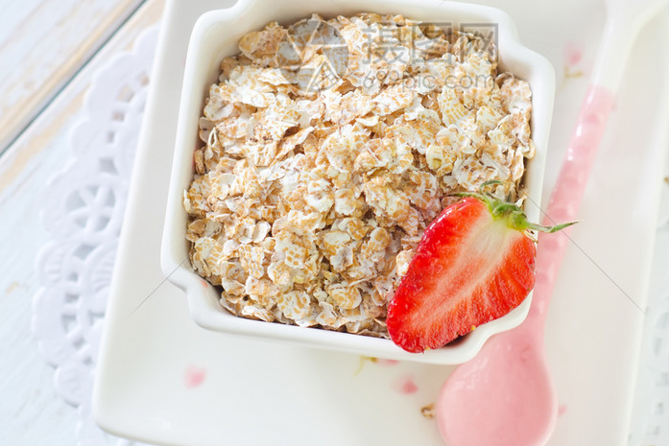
Query: What's the z-distance of the white square bowl at (288, 11) from the camera?
Result: 38.6 cm.
Query: What's the z-distance of point (394, 231) from the camera?
Result: 36.4 cm.
Query: What's the z-distance of the square white plate at (364, 392) from the camera?
Result: 39.9 cm.
Query: What's the z-distance of the ceramic spoon at (517, 362) from the camera?
Result: 39.6 cm.
Query: What's the z-distance of point (324, 82) from the camera?
Result: 37.4 cm.
